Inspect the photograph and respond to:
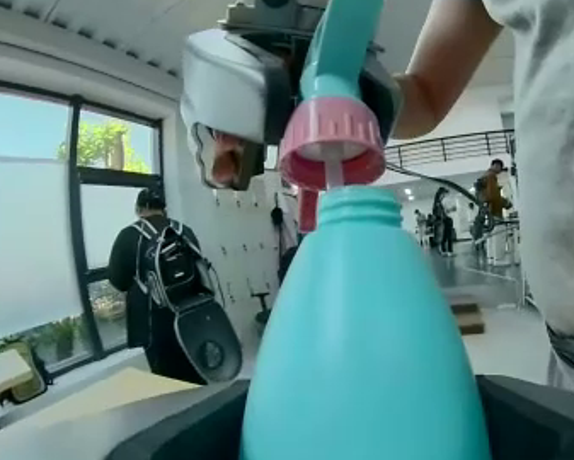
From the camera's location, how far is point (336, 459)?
2.34 inches

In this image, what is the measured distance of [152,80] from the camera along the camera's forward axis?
2349 mm

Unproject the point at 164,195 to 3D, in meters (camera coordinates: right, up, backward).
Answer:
(-1.339, 0.386, -2.829)

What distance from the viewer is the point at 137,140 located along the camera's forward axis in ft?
8.766

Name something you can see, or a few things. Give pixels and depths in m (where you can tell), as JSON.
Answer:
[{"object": "pink collar", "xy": [332, 142]}, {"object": "spray bottle", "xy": [361, 382], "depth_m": 0.064}]

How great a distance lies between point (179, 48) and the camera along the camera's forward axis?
84.87 inches

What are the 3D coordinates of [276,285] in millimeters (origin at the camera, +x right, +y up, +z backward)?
(-136, -666, -3117)

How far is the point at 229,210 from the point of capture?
263.4cm

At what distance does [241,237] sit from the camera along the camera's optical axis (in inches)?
107.80

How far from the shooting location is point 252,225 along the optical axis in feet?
9.618

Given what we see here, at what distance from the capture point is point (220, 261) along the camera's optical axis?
2.451m
